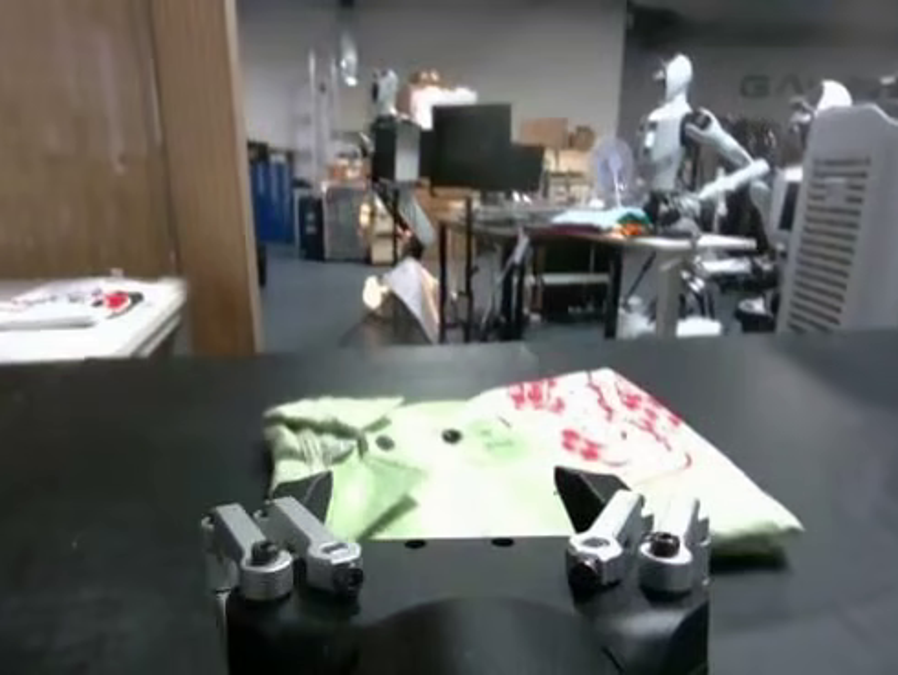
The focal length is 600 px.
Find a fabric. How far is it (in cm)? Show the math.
Position in the image: (440, 466)
Edge pixels: (271, 445), (734, 466)
Size in pixels = √((734 - 271)² + (466 - 445)²) = 463 px
Actual size ≈ 31.1 cm
Depth = focal length × actual size / size in pixels = 600 × 31.1 / 463 = 40.3 cm
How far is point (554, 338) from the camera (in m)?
3.643
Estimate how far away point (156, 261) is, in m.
1.424
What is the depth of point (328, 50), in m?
7.262
